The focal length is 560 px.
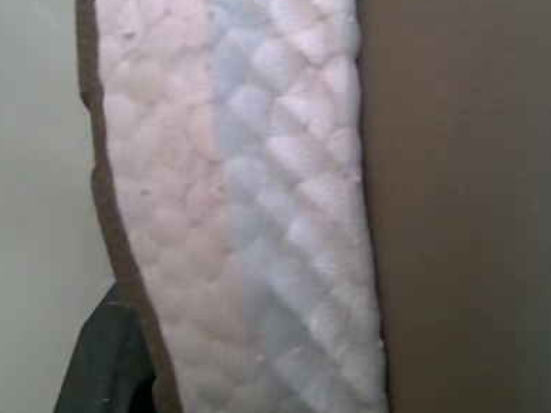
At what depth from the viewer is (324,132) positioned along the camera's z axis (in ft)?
0.175

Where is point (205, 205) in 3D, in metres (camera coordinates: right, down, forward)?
(-0.007, 0.000, 0.053)

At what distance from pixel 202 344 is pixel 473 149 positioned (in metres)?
0.032

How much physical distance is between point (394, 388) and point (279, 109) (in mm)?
30

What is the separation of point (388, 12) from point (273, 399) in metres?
0.039

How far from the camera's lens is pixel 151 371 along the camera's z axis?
64mm

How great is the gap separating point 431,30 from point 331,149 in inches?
0.58

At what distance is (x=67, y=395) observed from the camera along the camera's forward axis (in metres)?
0.062

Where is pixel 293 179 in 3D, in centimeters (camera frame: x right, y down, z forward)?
(0.2, -0.3, 5.4)

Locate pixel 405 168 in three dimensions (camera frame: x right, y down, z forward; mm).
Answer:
(12, -4, 54)

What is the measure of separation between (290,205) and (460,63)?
21 millimetres

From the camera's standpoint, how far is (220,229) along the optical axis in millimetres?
53

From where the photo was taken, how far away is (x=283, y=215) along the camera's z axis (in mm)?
54

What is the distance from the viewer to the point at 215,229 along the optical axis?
0.174 ft

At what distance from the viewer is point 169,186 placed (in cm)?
5.5

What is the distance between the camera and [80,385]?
6.2cm

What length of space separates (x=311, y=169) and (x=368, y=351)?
0.019 meters

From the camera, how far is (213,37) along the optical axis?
0.051 meters
